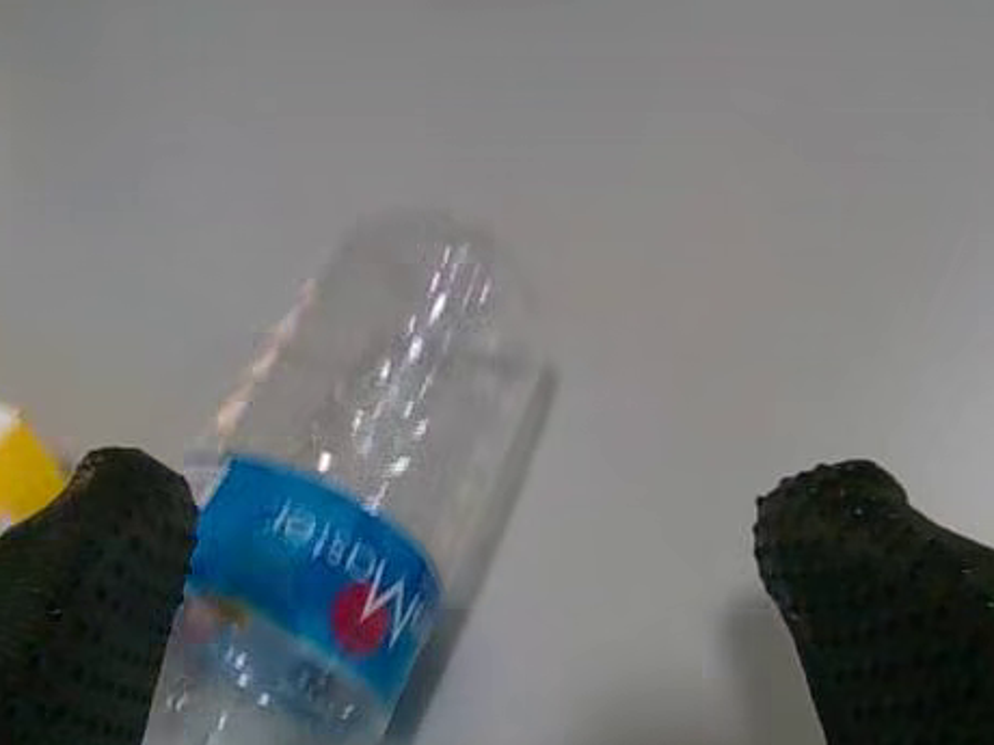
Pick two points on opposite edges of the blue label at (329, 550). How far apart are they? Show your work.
Real span ≈ 2.1 cm
Opposite edges: (285, 626), (357, 503)
Span in the image = √((357 − 285)² + (626 − 503)²) = 143 px
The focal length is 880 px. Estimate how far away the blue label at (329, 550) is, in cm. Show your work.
Distance = focal length × real span ÷ span in the image = 880 × 2.1 ÷ 143 = 12.9 cm
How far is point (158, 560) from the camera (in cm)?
8.8
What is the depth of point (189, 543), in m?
0.098
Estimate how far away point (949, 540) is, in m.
0.076
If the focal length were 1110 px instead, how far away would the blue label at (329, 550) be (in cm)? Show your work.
Distance = focal length × real span ÷ span in the image = 1110 × 2.1 ÷ 143 = 16.3 cm
